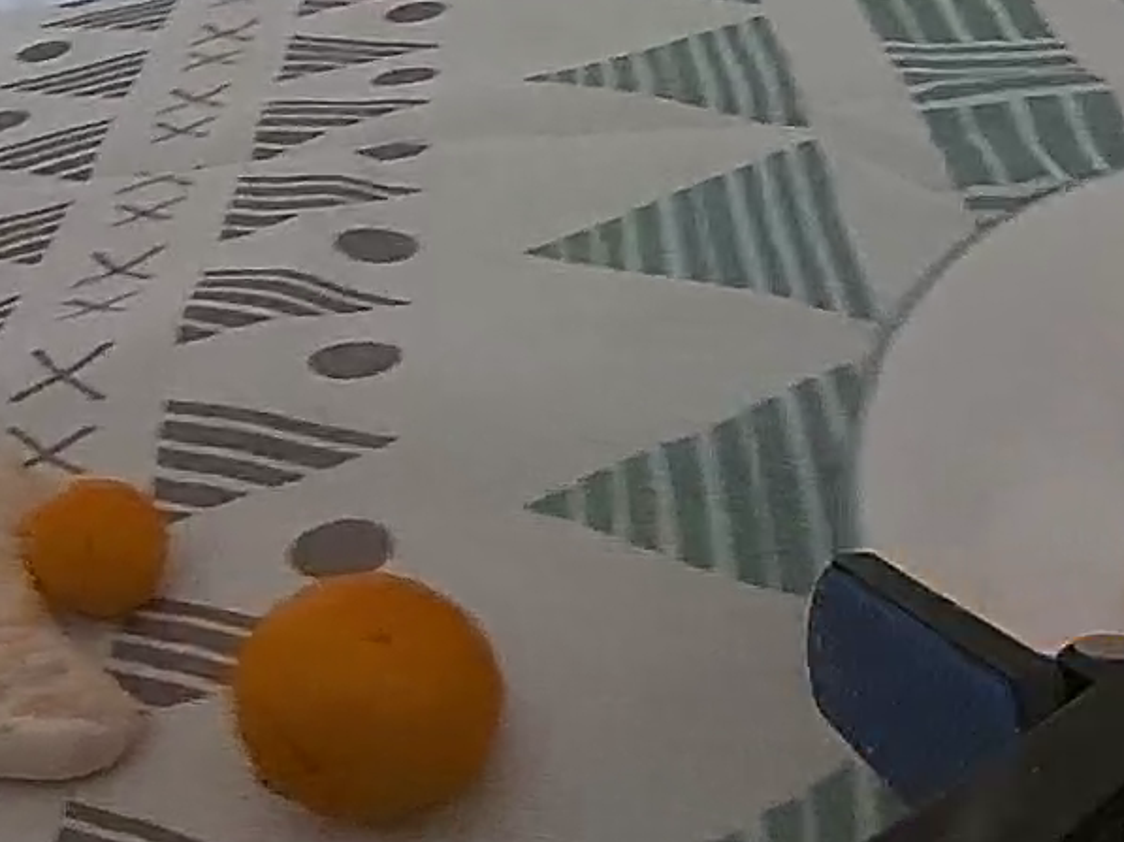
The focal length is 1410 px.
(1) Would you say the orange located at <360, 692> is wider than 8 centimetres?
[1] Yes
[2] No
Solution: [2]
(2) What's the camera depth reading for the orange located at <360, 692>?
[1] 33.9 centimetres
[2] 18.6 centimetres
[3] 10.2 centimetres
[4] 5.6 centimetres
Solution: [2]
